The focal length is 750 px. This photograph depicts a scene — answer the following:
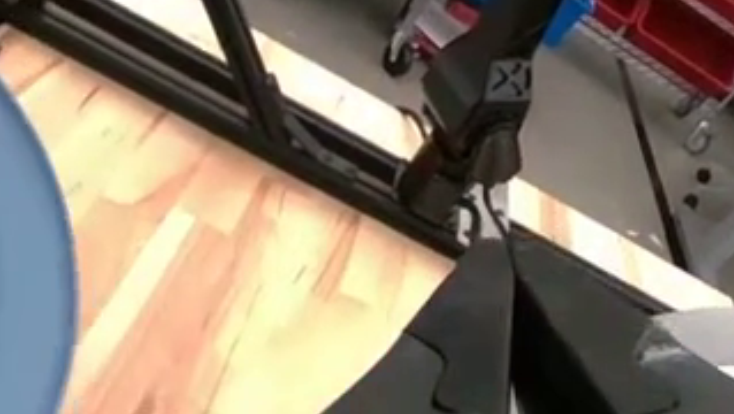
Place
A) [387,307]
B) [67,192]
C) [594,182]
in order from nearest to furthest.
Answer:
1. [67,192]
2. [387,307]
3. [594,182]

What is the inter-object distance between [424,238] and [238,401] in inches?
9.33

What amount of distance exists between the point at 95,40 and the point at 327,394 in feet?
1.09

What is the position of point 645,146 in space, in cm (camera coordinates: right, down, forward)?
(125.7, -27.4, 323.7)

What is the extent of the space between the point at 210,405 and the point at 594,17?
10.914 feet

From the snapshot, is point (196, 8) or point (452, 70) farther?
point (196, 8)

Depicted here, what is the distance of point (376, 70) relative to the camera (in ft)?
8.12

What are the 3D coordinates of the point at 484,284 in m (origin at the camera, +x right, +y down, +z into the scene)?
(0.014, 0.009, 0.087)

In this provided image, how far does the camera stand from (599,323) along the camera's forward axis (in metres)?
0.08

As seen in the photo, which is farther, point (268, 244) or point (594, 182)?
point (594, 182)

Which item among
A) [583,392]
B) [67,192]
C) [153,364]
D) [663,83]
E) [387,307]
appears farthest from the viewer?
[663,83]

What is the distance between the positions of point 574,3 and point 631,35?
104.9cm

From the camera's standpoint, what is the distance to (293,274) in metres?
0.54

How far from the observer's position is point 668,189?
301.3 centimetres

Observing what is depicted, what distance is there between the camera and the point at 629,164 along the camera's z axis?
302.7 centimetres

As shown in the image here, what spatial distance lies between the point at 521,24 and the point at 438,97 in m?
0.09

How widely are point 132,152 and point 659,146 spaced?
3177 mm

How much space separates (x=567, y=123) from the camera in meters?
3.03

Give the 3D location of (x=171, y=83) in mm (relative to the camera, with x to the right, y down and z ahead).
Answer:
(-155, -99, 599)

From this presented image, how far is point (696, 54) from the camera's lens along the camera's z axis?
3.35 m

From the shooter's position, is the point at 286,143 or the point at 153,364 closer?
the point at 153,364

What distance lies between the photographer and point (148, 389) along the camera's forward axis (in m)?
0.43

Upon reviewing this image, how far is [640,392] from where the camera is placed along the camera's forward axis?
0.205ft
